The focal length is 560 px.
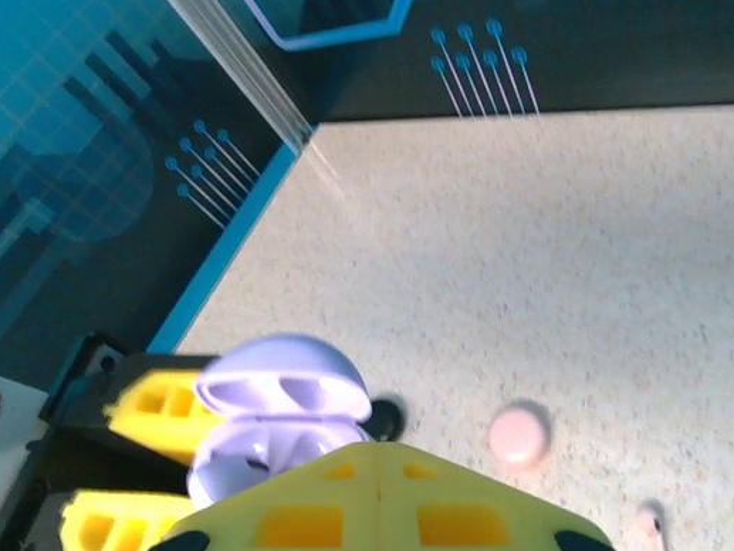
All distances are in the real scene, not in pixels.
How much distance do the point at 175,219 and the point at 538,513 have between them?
822 millimetres

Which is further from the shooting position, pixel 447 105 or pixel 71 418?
pixel 447 105

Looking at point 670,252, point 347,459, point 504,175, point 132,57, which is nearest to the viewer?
point 347,459

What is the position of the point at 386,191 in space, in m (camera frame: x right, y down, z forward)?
(0.026, -0.113, 0.739)

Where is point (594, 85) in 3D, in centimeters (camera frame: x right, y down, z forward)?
(25.4, -21.3, 61.4)

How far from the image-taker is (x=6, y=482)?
174 millimetres

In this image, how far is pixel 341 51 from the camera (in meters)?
0.758

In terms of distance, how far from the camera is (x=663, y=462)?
1.341 ft

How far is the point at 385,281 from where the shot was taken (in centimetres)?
64.8

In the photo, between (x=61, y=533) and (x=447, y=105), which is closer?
(x=61, y=533)

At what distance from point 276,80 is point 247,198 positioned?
7.66 inches

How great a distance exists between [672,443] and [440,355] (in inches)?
8.46

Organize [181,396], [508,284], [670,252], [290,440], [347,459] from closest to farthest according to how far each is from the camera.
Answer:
[347,459], [290,440], [181,396], [670,252], [508,284]

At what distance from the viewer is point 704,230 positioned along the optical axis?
0.493 metres

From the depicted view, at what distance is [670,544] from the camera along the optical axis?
0.379 meters

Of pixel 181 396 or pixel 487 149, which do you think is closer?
pixel 181 396

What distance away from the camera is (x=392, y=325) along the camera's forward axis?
0.606 meters

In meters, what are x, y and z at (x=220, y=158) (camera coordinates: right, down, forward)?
(-0.229, -0.184, 0.868)

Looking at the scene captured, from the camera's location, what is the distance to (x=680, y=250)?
0.493 meters

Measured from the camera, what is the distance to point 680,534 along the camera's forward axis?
380 mm

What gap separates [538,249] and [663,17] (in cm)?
24.7

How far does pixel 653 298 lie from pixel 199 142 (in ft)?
2.146

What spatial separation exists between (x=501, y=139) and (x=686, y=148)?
0.688 feet
